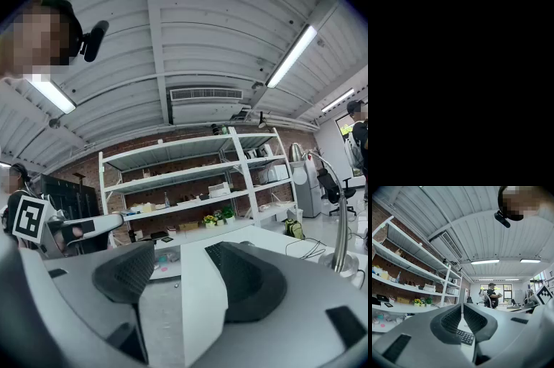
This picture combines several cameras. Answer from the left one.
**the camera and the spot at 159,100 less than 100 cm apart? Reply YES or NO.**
NO

